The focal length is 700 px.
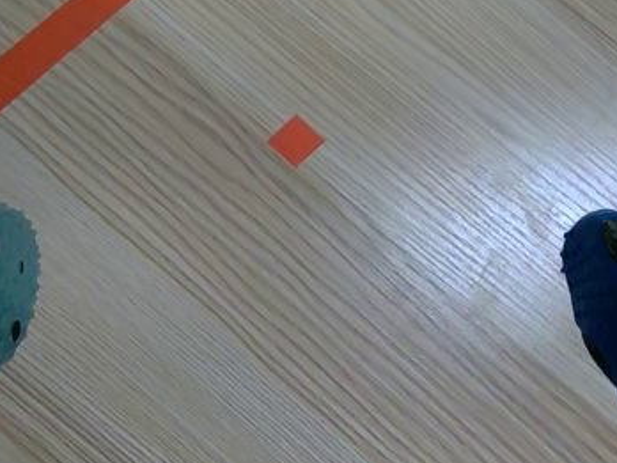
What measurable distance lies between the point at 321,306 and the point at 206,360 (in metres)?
0.056

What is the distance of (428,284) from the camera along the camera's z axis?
0.322m

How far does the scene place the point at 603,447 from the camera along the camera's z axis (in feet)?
1.020

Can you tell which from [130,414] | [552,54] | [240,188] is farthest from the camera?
[552,54]

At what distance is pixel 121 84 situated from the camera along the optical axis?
1.089ft

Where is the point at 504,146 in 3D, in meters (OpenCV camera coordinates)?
(0.099, -0.043, 0.342)

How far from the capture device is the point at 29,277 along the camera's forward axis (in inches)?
4.31

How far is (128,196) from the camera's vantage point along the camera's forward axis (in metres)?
0.320

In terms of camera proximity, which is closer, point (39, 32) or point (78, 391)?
point (78, 391)

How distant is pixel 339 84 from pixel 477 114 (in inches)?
2.81

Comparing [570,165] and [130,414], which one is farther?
[570,165]

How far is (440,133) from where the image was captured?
34.1 centimetres

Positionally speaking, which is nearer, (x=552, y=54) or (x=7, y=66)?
(x=7, y=66)

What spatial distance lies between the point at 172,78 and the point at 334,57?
0.260ft

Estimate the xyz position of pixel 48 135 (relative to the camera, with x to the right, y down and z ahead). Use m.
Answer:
(-0.117, -0.044, 0.323)

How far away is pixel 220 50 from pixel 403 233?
0.411 feet

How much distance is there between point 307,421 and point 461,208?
12.3cm

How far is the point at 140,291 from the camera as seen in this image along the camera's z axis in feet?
1.018

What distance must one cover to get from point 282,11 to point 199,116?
70 millimetres

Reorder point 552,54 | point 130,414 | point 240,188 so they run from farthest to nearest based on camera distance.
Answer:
point 552,54 > point 240,188 > point 130,414

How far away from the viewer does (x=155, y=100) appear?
33.2cm

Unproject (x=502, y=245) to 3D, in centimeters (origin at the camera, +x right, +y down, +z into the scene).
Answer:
(9.4, 0.7, 33.0)

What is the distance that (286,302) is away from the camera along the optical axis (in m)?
0.315
